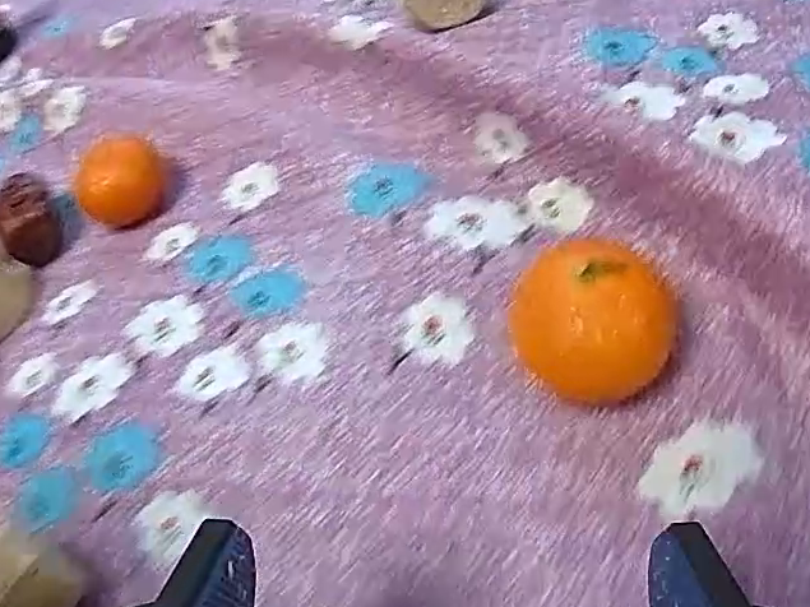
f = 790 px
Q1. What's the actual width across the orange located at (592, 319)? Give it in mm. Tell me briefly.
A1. Around 36 millimeters across.

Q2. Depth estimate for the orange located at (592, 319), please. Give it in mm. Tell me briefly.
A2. Roughly 157 millimeters from the viewpoint.

